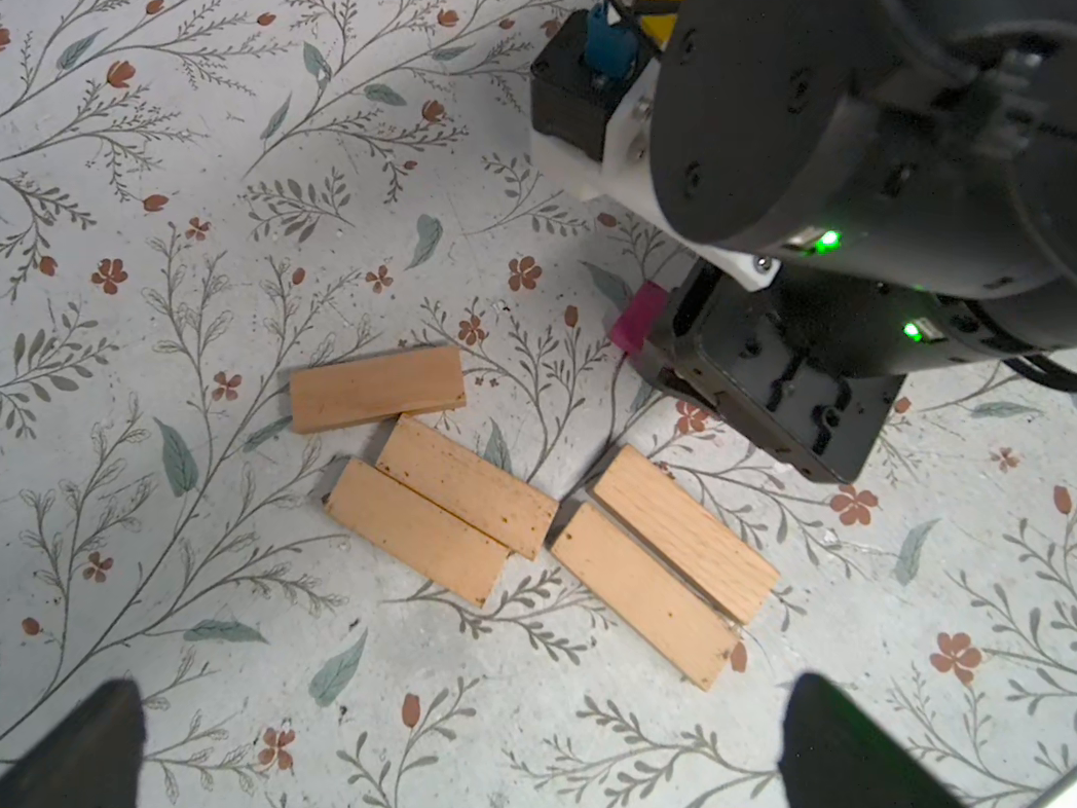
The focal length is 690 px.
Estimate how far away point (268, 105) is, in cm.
35.2
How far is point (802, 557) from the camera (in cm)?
28.7
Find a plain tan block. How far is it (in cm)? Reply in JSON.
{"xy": [426, 461], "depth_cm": 28.7}
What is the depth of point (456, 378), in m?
0.30
